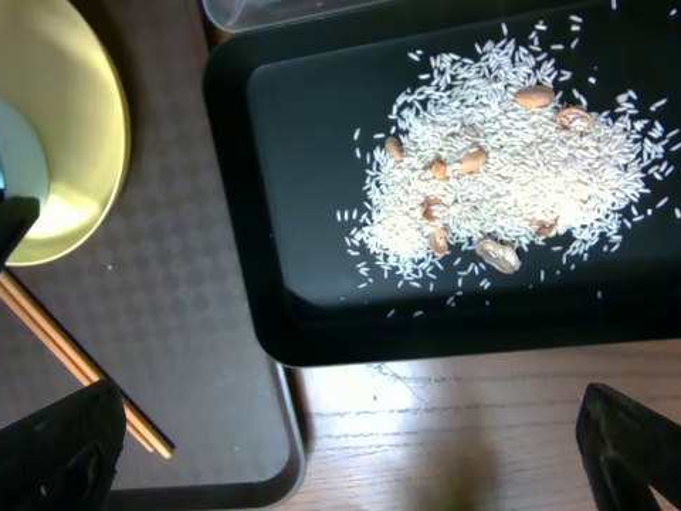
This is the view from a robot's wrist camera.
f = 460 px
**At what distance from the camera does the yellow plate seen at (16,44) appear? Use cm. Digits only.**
28.7

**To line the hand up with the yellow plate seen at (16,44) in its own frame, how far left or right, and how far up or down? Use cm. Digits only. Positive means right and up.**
(-20.9, 7.1)

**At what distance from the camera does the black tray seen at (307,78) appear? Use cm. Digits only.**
26.8

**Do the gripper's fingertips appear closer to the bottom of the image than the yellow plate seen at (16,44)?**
yes

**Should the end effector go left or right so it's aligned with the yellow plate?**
left

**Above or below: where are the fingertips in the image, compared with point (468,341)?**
below

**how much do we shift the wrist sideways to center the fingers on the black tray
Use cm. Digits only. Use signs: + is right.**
-2.3

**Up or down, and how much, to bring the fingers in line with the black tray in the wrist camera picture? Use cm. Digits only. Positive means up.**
5.2

